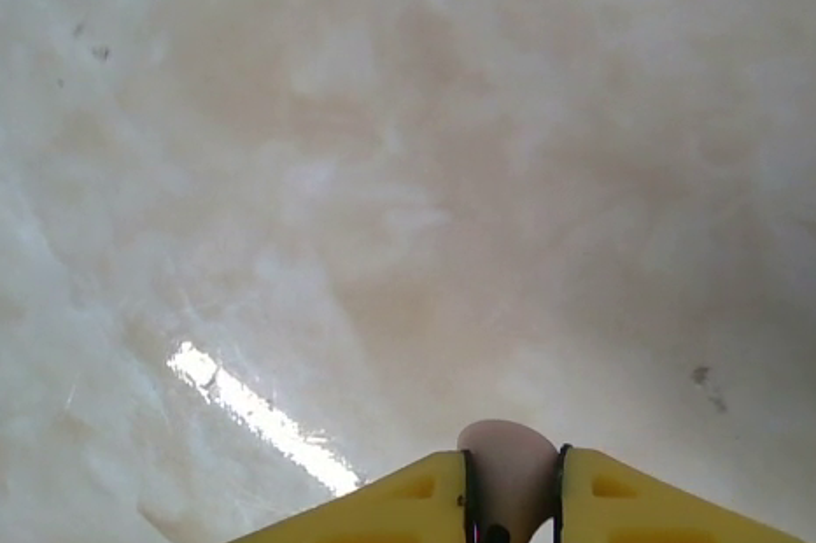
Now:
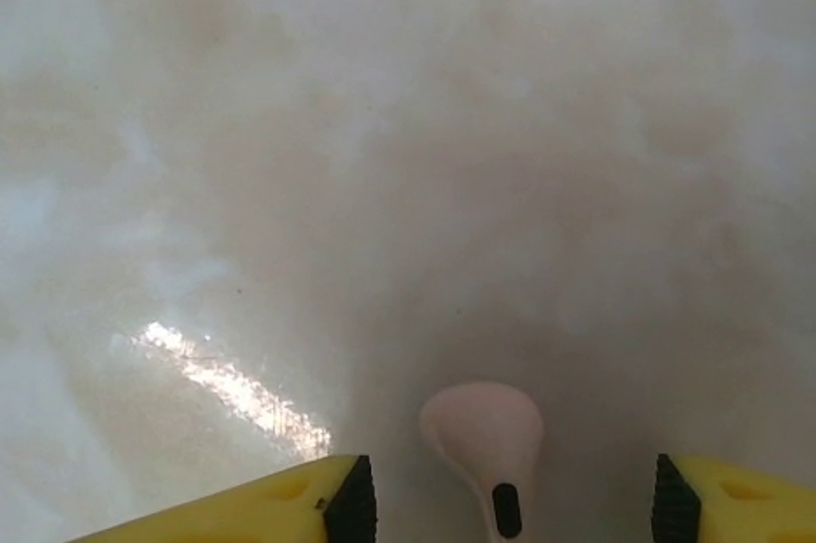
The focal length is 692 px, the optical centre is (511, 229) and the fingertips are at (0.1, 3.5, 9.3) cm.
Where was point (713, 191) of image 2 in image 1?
[737, 187]
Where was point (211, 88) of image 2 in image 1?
[442, 108]
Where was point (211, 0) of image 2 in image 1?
[446, 58]
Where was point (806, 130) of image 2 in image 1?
[793, 154]
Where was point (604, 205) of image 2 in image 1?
[675, 192]
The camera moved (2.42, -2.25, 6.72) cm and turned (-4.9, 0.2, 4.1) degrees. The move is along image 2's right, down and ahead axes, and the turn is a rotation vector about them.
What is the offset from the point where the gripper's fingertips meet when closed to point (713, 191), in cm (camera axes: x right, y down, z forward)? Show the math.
Match in image 1: (737, 187)
Lens distortion: small
Corrected for the turn = (737, 187) rotated by (4.9, -0.2, -4.1) degrees = (731, 111)
Parallax in y = 111 - 191 = -80 px
Pixels from centre = 111 - 229 = -118 px
Depth = (focal length * move down - pixels from centre * move ahead) / parallax = (692 * (-2.25) - (-118) * 6.72) / (-80) = (-1557 - (-792.96)) / (-80) = -764.04 / (-80) = 9.6 cm
Right of the camera = (x - centre x) * depth / focal length = (713 - 511) * 9.6 / 692 = 2.8 cm
Down from the camera = (y - centre y) * depth / focal length = (191 - 229) * 9.6 / 692 = -0.5 cm
Offset = (right, down, depth) - fingertips = (2.8, -0.5, 9.6) - (0.1, 3.5, 9.3) = (2.7, -4.0, 0.3) cm
Between the fingers? no
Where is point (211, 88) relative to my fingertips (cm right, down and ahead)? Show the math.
Match in image 1: (442, 108)
Lens distortion: small
Corrected for the turn = (442, 108) rotated by (4.9, -0.2, -4.1) degrees = (427, 51)
Parallax in x = 427 - 211 = 216 px
Pixels from centre = 427 - 511 = -84 px
Depth = (focal length * move right - pixels from centre * move ahead) / parallax = (692 * 2.42 - (-84) * 6.72) / 216 = (1674.64 - (-564.48)) / 216 = 2239.12 / 216 = 10.4 cm
Right of the camera = (x - centre x) * depth / focal length = (211 - 511) * 10.4 / 692 = -4.5 cm
Down from the camera = (y - centre y) * depth / focal length = (88 - 229) * 10.4 / 692 = -2.1 cm
Offset = (right, down, depth) - fingertips = (-4.5, -2.1, 10.4) - (0.1, 3.5, 9.3) = (-4.6, -5.6, 1.1) cm
Between the fingers? no
